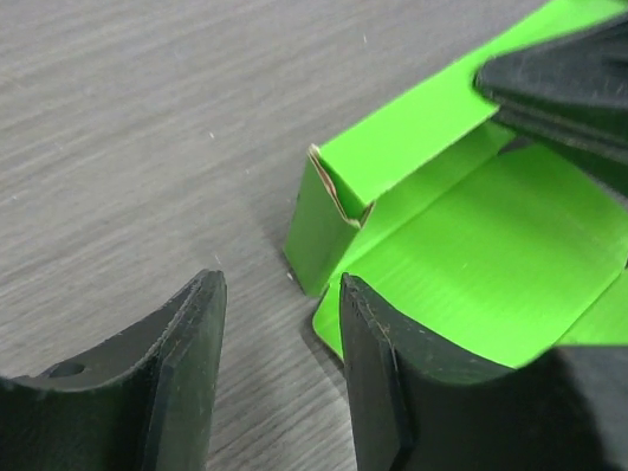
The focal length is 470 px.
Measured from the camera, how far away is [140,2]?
0.242 meters

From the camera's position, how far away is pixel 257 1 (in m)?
0.256

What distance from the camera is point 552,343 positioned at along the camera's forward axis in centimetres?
20.5

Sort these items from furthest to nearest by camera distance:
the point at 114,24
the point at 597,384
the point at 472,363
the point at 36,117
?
the point at 114,24, the point at 36,117, the point at 472,363, the point at 597,384

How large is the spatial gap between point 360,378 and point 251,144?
142 mm

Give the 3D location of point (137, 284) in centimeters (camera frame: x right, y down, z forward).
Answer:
(-7.3, 2.0, 18.9)

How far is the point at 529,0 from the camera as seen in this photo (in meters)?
0.294

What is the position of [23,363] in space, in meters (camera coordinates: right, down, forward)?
(-0.111, 0.049, 0.171)

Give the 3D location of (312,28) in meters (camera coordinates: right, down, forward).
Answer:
(-0.001, -0.115, 0.256)

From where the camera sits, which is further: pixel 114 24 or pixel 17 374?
pixel 114 24

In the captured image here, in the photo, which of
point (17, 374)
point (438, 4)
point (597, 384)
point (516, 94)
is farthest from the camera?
point (438, 4)

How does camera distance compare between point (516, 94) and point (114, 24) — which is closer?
point (516, 94)

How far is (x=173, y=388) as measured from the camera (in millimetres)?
82

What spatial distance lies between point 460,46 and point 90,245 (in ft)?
0.740

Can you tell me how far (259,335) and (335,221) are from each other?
7.1cm

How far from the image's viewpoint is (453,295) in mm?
207

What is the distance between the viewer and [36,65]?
8.57 inches

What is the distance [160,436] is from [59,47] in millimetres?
221

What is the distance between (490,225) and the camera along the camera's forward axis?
0.733ft

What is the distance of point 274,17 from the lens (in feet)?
0.833

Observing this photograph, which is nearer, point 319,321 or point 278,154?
point 319,321

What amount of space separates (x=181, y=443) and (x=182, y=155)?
15.2 centimetres

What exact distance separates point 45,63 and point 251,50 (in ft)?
0.336
